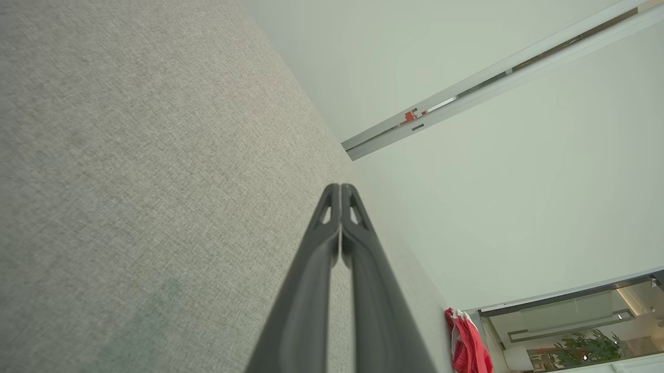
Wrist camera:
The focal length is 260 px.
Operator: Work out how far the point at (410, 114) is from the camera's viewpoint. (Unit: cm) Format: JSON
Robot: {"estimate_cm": 72.6}
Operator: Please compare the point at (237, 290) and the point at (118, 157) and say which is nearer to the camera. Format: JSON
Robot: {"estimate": "point at (118, 157)"}
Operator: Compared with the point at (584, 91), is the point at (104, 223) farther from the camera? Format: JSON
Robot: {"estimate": false}
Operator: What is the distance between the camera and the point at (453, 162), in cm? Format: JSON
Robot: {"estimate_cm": 78.9}
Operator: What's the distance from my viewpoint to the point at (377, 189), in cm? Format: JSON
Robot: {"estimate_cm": 88.0}
